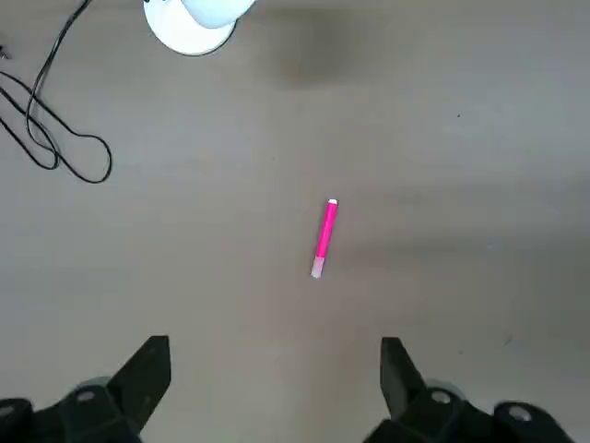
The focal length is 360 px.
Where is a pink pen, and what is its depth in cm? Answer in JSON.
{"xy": [333, 203], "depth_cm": 57.2}
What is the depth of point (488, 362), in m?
0.626
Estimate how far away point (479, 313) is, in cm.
61.1
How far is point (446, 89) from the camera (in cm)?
55.2
